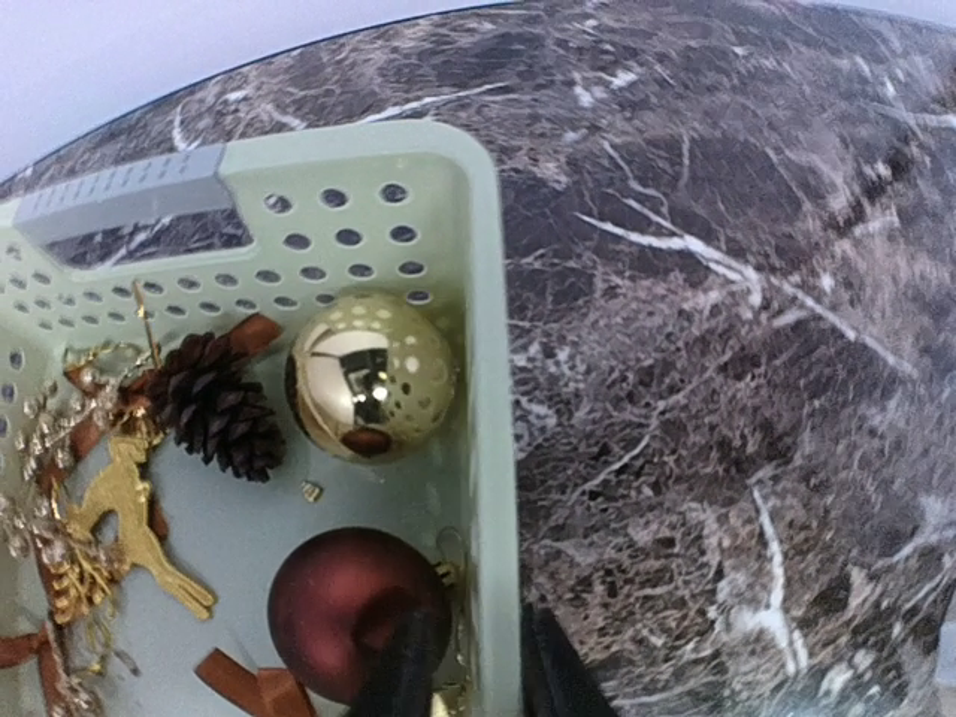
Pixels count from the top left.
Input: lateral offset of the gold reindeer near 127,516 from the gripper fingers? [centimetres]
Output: left: 12 cm
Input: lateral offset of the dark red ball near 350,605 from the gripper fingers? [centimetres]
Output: left: 3 cm
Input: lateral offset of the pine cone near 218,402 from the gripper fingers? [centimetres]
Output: left: 8 cm
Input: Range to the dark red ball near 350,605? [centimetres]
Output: about 10 cm
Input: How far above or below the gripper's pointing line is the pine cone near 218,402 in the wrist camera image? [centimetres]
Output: up: 2 cm
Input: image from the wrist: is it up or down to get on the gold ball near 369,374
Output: up
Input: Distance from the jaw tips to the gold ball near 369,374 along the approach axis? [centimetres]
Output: about 5 cm
